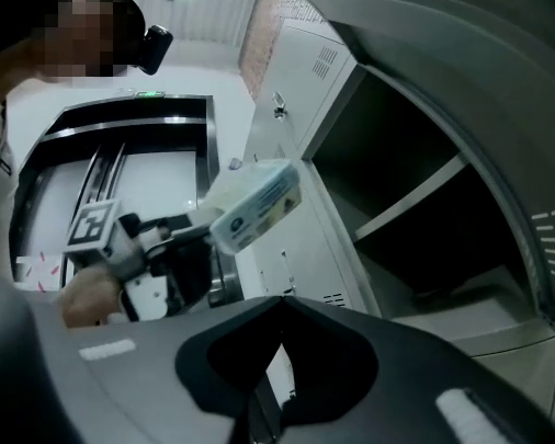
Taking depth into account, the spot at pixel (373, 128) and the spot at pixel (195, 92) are 2.02 metres apart.
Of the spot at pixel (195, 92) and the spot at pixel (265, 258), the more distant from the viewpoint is the spot at pixel (195, 92).
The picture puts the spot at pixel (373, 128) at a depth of 0.32 metres.
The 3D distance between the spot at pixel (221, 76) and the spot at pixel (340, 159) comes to 2.57 metres.
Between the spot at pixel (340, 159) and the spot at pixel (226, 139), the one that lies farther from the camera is the spot at pixel (226, 139).
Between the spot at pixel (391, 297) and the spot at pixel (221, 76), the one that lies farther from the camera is the spot at pixel (221, 76).
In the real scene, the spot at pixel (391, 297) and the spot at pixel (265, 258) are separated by 0.47 metres, point to point.
